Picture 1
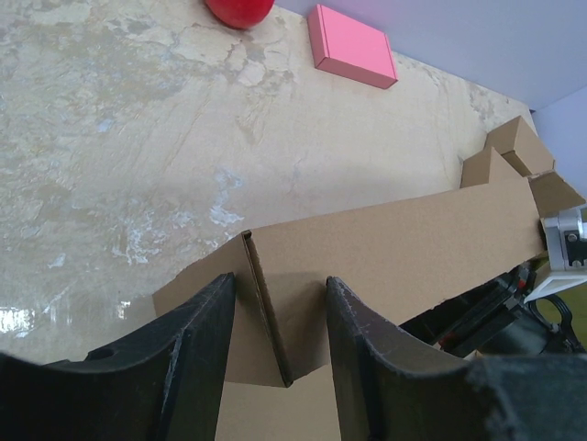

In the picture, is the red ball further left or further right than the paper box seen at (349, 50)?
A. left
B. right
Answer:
A
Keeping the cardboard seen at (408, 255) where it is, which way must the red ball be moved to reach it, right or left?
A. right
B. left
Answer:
A
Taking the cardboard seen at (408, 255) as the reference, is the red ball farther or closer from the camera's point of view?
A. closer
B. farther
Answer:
B
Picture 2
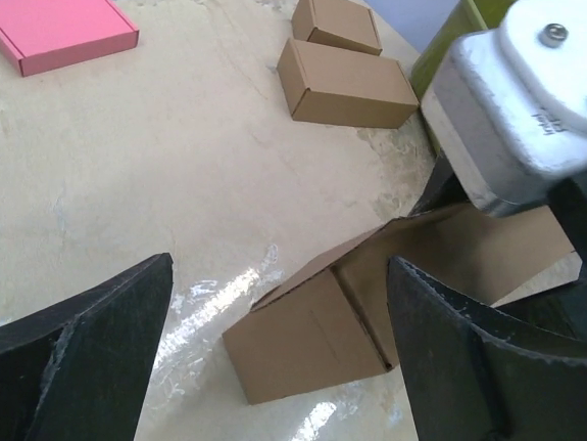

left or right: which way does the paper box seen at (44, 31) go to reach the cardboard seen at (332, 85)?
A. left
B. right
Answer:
B
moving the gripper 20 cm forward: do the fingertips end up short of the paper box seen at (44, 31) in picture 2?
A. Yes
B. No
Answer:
A
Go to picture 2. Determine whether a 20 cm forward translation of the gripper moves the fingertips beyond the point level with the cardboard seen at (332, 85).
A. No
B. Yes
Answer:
A
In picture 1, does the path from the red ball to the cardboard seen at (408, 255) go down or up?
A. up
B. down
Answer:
B
